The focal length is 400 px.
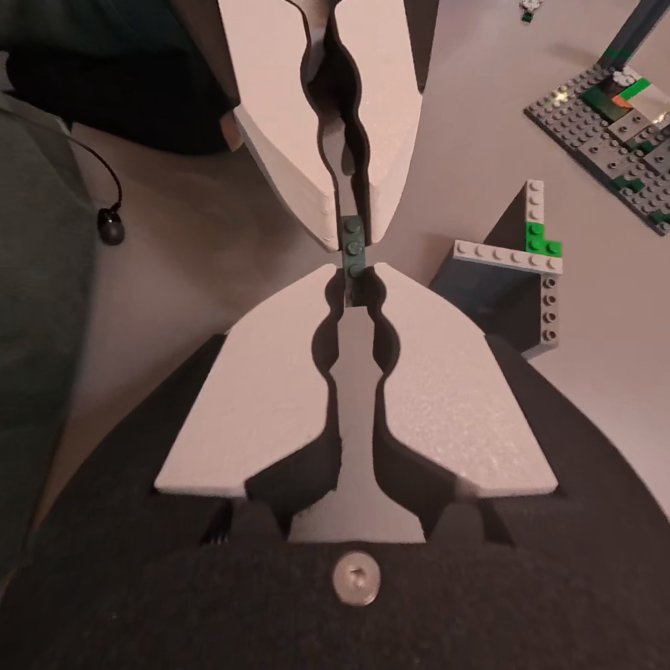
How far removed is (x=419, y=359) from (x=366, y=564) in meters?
0.044

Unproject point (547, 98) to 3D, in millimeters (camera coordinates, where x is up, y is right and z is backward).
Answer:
(174, 156, -270)

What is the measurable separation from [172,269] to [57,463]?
11.1 cm

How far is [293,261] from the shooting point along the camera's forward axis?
0.241 m

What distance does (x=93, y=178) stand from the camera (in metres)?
0.254

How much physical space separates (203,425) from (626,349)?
0.804 feet

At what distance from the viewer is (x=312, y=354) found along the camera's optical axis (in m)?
0.091

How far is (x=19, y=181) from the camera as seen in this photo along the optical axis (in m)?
0.187

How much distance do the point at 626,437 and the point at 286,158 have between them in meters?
0.223

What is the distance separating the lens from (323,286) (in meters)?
0.113

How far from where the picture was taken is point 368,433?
8.49 inches

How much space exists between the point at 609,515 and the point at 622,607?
0.040 ft

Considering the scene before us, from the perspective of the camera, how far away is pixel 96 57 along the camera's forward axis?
254 millimetres

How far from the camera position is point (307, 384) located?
0.084 metres

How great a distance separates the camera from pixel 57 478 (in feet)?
0.690

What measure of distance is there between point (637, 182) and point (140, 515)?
0.324 metres

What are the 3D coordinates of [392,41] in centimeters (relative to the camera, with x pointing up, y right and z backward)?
(10.3, 2.0, -12.9)

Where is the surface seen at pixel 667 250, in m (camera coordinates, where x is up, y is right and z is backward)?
(0.056, 0.214, -0.244)
